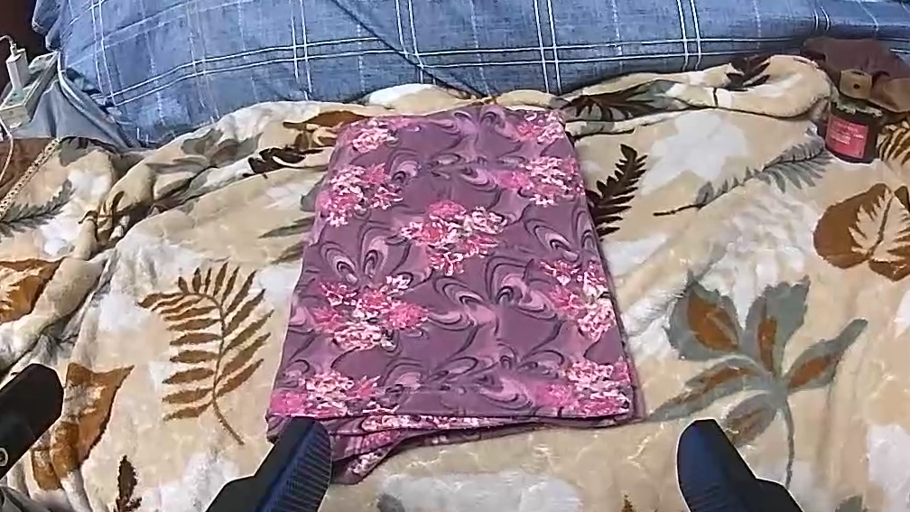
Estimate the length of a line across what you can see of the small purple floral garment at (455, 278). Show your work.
True size ≈ 21.1 cm
Opposite edges: (289, 315), (598, 247)
Apparent size = √((598 − 289)² + (315 − 247)²) = 316 px
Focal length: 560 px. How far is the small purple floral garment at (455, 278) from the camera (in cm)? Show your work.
Distance from the camera = focal length × true size / apparent size = 560 × 21.1 / 316 = 37.4 cm
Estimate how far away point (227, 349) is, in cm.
38.2
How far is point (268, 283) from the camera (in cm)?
41.9
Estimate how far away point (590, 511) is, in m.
0.291
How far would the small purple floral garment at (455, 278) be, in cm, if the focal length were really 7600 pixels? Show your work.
Distance from the camera = focal length × true size / apparent size = 7600 × 21.1 / 316 = 507.5 cm
